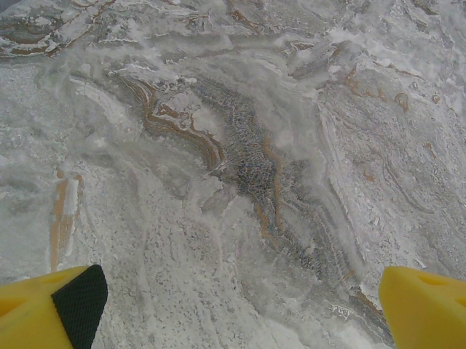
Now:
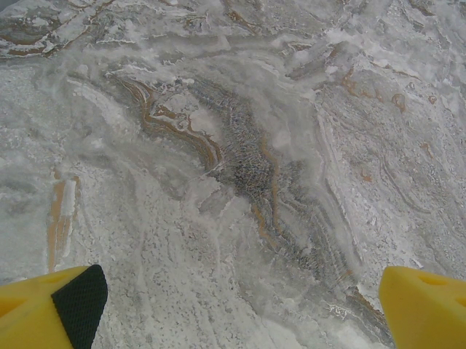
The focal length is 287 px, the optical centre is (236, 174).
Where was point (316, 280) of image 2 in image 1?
[319, 280]
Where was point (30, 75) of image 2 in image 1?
[33, 75]
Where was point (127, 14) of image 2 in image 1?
[130, 13]
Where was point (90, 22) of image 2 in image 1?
[93, 21]
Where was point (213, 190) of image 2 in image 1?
[216, 190]
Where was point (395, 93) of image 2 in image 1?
[398, 92]
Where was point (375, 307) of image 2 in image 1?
[378, 308]
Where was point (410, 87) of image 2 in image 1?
[413, 87]
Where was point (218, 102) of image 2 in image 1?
[221, 101]
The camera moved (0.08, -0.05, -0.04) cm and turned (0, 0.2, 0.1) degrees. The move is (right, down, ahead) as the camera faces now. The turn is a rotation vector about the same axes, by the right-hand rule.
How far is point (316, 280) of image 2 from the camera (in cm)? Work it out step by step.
Same point in image 1: (319, 280)
Lens distortion: small
Without the rotation = (319, 280) rotated by (0, -0.2, -0.1) degrees = (318, 280)
Disparity in x = 318 − 316 = 2 px, too small to triangulate
Depth ≈ 17.4 cm
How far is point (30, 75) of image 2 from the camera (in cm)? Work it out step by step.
Same point in image 1: (33, 75)
Lens distortion: small
Without the rotation = (33, 75) rotated by (0, -0.2, -0.1) degrees = (31, 75)
Disparity in x = 31 − 30 = 1 px, too small to triangulate
Depth ≈ 16.7 cm
